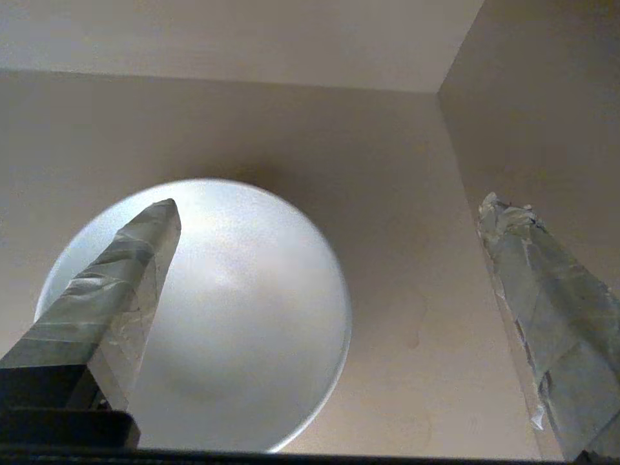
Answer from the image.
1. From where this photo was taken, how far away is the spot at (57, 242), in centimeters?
22.8 centimeters
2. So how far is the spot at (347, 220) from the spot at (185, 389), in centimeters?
13.2 centimeters
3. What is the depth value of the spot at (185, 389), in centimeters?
18.8 centimeters
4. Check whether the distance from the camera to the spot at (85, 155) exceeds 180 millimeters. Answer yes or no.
yes
